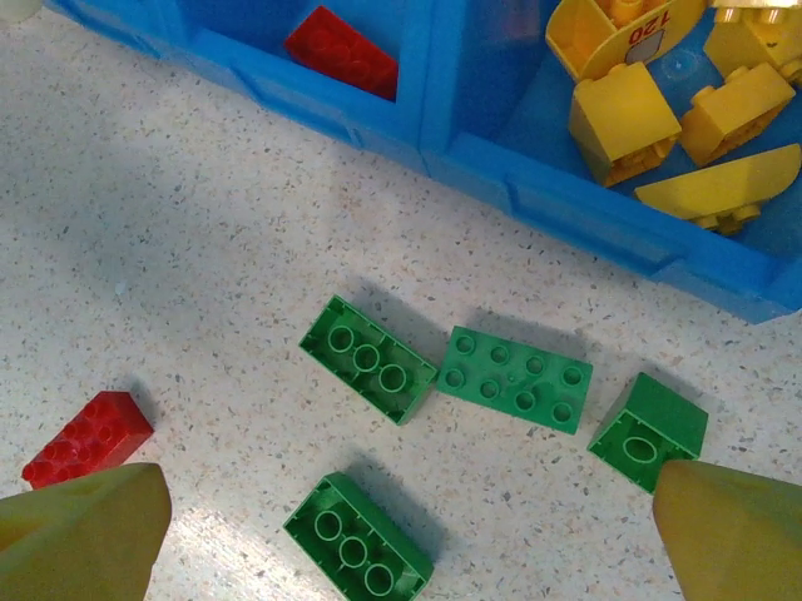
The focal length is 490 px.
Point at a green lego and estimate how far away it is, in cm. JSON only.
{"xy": [658, 426], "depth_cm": 19.1}
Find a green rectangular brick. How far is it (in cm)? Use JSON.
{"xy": [348, 537], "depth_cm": 21.8}
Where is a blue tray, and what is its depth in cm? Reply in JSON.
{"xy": [478, 119], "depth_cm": 21.7}
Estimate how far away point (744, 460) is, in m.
0.207
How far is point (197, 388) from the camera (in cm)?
27.4
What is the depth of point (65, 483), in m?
0.081
